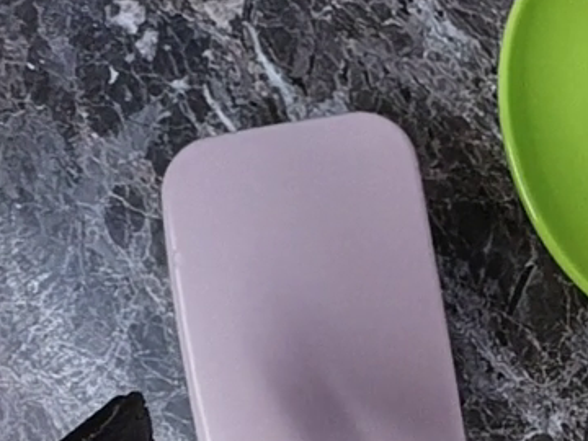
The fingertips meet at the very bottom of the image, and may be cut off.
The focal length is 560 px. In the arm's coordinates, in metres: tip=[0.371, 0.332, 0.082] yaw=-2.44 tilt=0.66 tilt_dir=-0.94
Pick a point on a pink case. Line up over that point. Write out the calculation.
Pink case: pixel (307, 288)
Going straight down, the gripper lands at: (362, 390)
Error right in the picture ≈ -0.014 m
Error up in the picture ≈ 0.026 m
Picture right, in the arm's axes = (cos(yaw), sin(yaw)) = (cos(-2.44), sin(-2.44)) = (-0.764, -0.645)
Picture up, in the arm's axes = (-sin(yaw), cos(yaw)) = (0.645, -0.764)
Move = error right · picture right + error up · picture up = -0.014 · (-0.764, -0.645) + 0.026 · (0.645, -0.764) = (0.027, -0.011) m
Target = tip + move = (0.371, 0.332) + (0.027, -0.011) = (0.398, 0.321) m
Length of the move = √(0.027² + (-0.011)²) = 0.029 m
Already lined up (within 0.02 m)? 0.029 ≥ 0.02, so no
